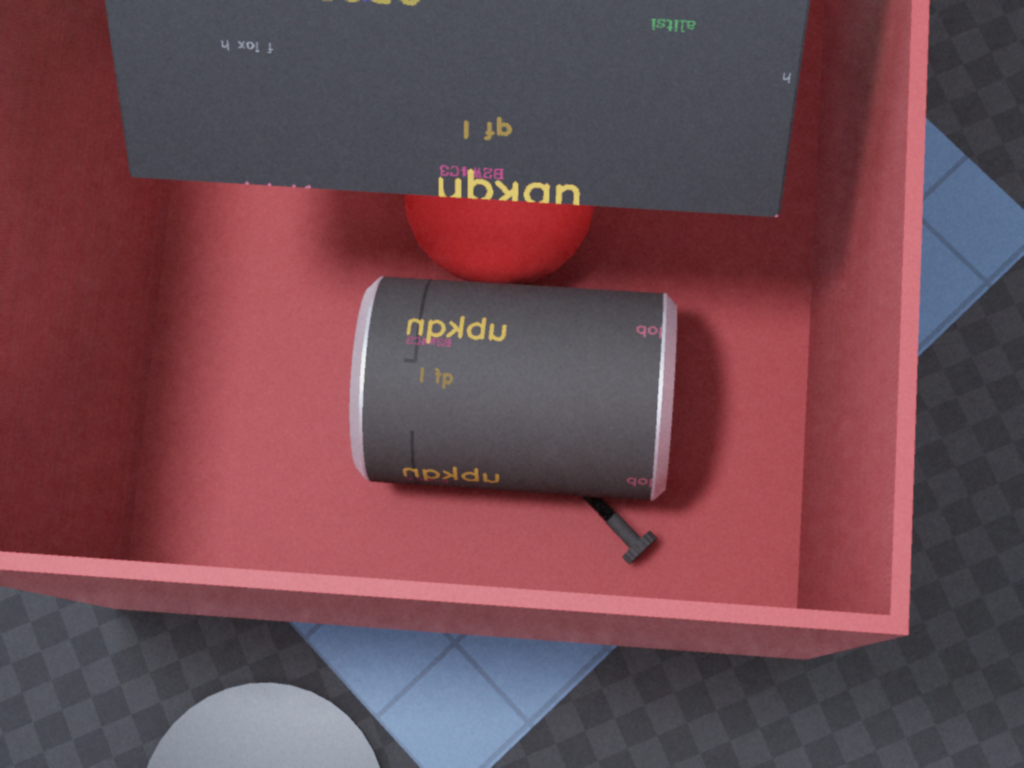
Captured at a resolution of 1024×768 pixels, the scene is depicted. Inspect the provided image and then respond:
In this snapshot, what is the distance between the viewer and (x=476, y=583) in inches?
25.44

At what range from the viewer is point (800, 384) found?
653 mm

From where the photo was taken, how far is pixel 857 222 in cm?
53.4

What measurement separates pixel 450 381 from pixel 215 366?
0.124 meters

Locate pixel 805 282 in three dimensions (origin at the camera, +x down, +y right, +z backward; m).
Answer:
(-0.039, 0.112, -0.661)

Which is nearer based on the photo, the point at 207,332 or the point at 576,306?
the point at 576,306

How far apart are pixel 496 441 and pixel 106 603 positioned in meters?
0.150

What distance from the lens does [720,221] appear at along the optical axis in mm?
667

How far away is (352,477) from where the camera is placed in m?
0.656

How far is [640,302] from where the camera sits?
601 millimetres

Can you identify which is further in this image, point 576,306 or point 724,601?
point 724,601

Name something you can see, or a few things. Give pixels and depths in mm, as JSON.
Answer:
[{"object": "bolt", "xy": [622, 529], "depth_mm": 637}]

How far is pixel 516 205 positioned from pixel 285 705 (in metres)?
0.204

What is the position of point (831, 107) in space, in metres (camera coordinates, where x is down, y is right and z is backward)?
(-0.101, 0.116, -0.629)

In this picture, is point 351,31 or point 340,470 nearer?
point 351,31

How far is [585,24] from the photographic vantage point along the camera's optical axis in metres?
0.455

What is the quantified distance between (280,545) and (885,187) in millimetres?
283

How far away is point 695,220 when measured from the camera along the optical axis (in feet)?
2.189
